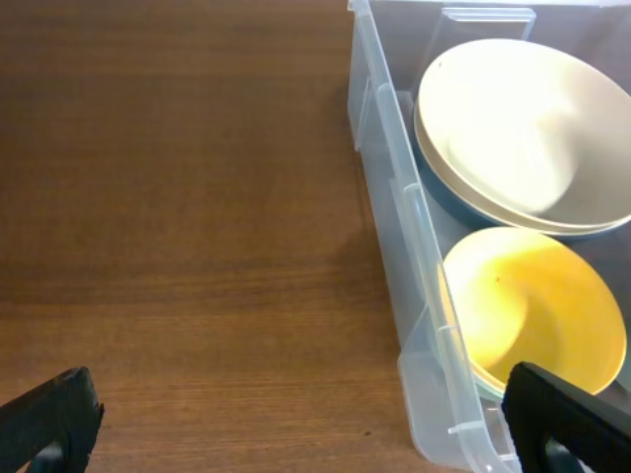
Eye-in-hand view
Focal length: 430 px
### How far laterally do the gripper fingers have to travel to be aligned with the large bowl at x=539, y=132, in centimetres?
22.6 cm to the right

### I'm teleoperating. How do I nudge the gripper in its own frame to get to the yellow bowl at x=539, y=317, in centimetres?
17.8 cm to the right, then 12.5 cm down, then 19.4 cm forward

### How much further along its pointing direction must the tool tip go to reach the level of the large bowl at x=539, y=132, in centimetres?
34.5 cm

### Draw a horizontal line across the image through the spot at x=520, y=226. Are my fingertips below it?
Yes

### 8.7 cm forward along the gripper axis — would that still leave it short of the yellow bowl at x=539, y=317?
Yes

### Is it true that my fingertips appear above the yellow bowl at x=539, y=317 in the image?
No

